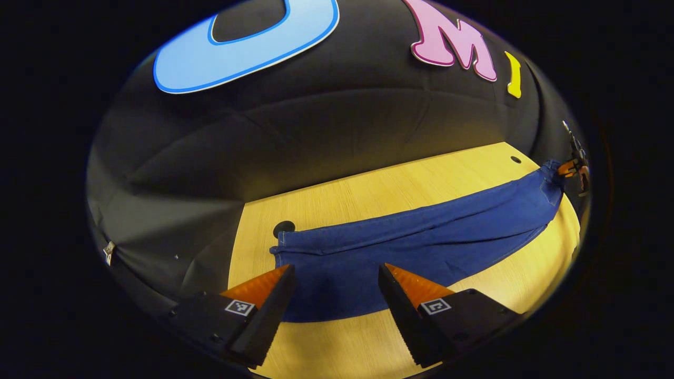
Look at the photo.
Which has the larger distance to the camera, the spot at pixel 355,287 or the spot at pixel 386,120?
A) the spot at pixel 355,287
B) the spot at pixel 386,120
-> B) the spot at pixel 386,120
How far is the spot at pixel 284,126 from me, looking through this camera?
A) 0.138 metres
B) 0.213 metres
-> B) 0.213 metres
Does the spot at pixel 410,81 lie farther from the camera than the spot at pixel 335,202?
A) Yes
B) No
-> B) No
Could you work out the distance between the spot at pixel 335,202 and the spot at pixel 386,120?
A) 0.206 metres
B) 0.127 metres
C) 0.078 metres
-> A) 0.206 metres
Estimate depth: the spot at pixel 344,297.
A) 0.442 metres
B) 0.202 metres
-> B) 0.202 metres
